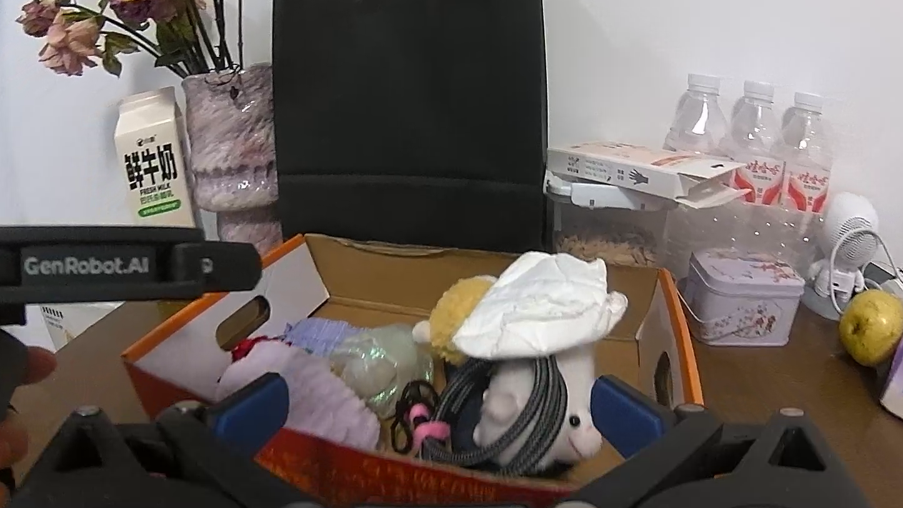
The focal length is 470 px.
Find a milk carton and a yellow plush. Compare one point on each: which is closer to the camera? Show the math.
Milk carton: at (150, 123), depth ≈ 39.7 cm
Yellow plush: at (458, 301), depth ≈ 28.0 cm
Compare the depths: 28.0 < 39.7
Closer to the camera: yellow plush
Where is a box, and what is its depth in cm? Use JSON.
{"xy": [740, 301], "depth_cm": 32.9}
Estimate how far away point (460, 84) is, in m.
0.34
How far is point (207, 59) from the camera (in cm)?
40.5
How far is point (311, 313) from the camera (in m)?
0.42
